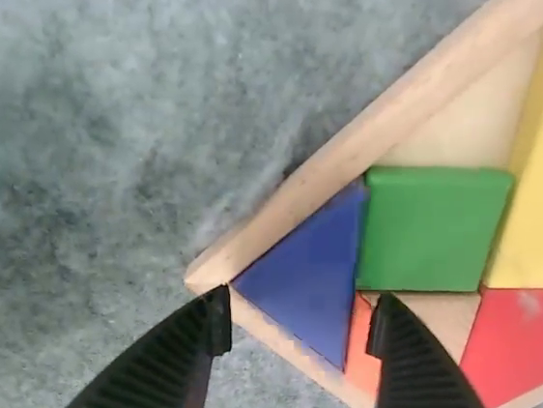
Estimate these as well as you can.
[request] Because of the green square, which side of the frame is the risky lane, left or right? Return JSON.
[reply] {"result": "right"}
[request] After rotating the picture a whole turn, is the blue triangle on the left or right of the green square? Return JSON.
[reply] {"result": "left"}
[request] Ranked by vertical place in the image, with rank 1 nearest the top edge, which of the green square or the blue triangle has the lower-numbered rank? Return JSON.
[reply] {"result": "the green square"}
